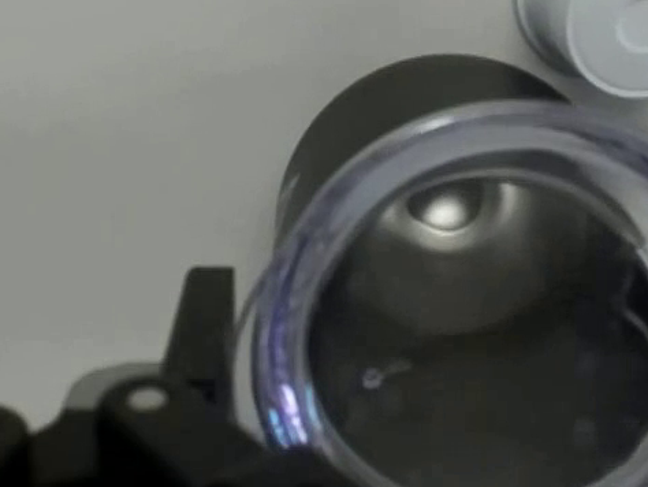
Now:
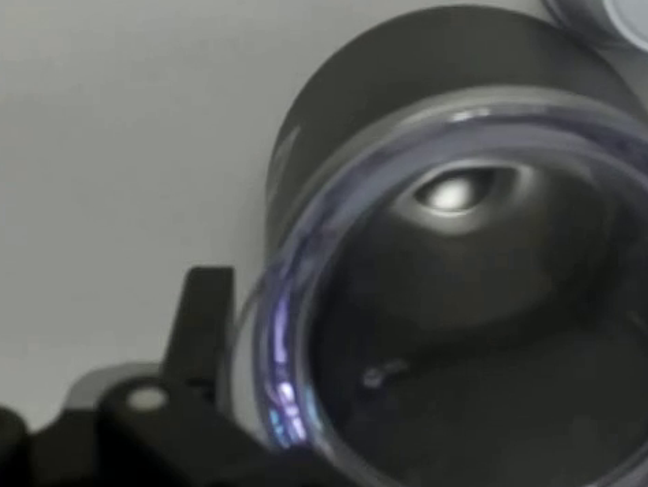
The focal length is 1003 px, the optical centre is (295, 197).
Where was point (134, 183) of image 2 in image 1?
[160, 202]
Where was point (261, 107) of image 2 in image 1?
[272, 133]
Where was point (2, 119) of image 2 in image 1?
[40, 147]
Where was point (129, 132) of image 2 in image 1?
[154, 156]
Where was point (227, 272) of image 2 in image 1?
on the gripper
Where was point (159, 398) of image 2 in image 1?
on the gripper
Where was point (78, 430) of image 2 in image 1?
on the gripper
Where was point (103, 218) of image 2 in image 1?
[132, 232]
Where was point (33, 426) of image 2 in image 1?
on the gripper
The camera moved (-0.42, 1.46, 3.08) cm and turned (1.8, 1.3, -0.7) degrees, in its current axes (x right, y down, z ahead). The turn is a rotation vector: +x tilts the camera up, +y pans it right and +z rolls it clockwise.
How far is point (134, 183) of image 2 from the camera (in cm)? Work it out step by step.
Same point in image 1: (160, 202)
Lens distortion: small
Without the rotation = (160, 202) rotated by (-1.8, -1.3, 0.7) degrees = (136, 232)
Shift in y = 232 - 183 = 49 px
Pixels from centre = 232 - 197 = 35 px
Depth = (focal length × move down - pixels from centre × move ahead) / shift = (1003 × 1.46 - 35 × 3.08) / 49 = (1464.38 - 107.8) / 49 = 1356.58 / 49 = 27.7 cm
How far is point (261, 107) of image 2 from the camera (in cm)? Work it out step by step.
Same point in image 1: (272, 133)
Lens distortion: small
Without the rotation = (272, 133) rotated by (-1.8, -1.3, 0.7) degrees = (250, 164)
Shift in y = 164 - 107 = 57 px
Pixels from centre = 164 - 197 = -33 px
Depth = (focal length × move down - pixels from centre × move ahead) / shift = (1003 × 1.46 - (-33) × 3.08) / 57 = (1464.38 - (-101.64)) / 57 = 1566.02 / 57 = 27.5 cm
